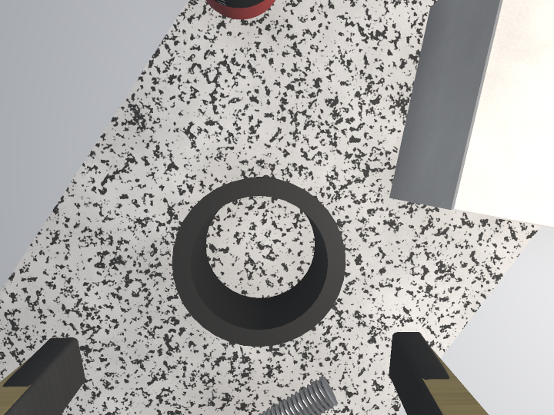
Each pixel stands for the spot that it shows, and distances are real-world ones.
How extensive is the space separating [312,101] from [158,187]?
11.9 cm

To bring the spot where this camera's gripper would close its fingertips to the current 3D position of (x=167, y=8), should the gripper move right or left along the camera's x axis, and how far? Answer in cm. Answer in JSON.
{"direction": "left", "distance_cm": 6.0}

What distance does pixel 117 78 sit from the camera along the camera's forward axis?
215mm

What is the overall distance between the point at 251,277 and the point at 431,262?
12.9 cm

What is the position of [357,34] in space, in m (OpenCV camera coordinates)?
(0.053, -0.115, 0.217)

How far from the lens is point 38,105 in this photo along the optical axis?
8.45 inches

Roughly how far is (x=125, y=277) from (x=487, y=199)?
0.732 ft

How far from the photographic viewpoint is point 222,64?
0.216m

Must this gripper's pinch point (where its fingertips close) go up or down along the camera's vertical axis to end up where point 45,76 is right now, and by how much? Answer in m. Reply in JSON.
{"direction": "up", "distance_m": 0.125}

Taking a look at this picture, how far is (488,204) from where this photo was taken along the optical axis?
0.499 feet

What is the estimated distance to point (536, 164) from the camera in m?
0.151

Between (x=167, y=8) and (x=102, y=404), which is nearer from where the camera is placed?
(x=167, y=8)

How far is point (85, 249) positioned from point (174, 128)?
10.3 cm

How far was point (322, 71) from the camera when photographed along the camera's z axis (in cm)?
21.9

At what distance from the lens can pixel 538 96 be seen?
14.8 centimetres

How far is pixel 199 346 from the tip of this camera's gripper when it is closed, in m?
0.165

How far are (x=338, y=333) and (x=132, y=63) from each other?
233mm

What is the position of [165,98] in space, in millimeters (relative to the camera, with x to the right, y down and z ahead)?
(-74, -72, 217)

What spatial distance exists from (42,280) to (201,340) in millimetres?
117

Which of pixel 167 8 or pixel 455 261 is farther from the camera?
pixel 455 261

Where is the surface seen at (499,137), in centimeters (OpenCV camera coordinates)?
(10.1, -3.2, 14.9)

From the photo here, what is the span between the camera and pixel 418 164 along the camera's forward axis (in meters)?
0.194

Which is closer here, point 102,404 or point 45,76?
point 45,76

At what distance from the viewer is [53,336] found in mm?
230

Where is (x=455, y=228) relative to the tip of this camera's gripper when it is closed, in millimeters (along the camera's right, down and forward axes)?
(138, -25, 145)
